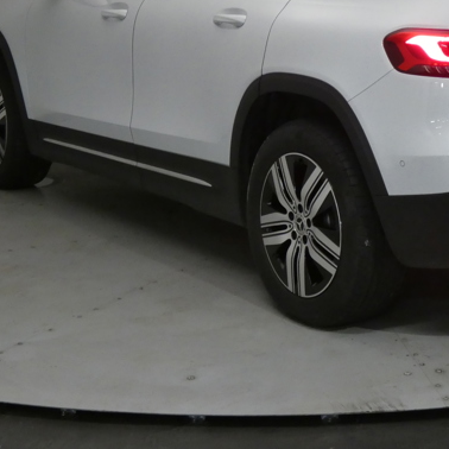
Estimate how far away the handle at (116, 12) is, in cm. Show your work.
Edges: (101, 11), (127, 12)
Physical size: about 11.1 cm
Size in pixels = sqrt((127 - 101)^2 + (12 - 11)^2) = 26 px
Focal length: about 1260 px
Distance = focal length * physical size / size in pixels = 1260 * 11.1 / 26 = 537.9 cm
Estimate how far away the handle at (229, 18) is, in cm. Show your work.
Edges: (212, 18), (246, 18)
Physical size: about 12.3 cm
Size in pixels = 246 - 212 = 34 px
Distance = focal length * physical size / size in pixels = 1260 * 12.3 / 34 = 455.8 cm
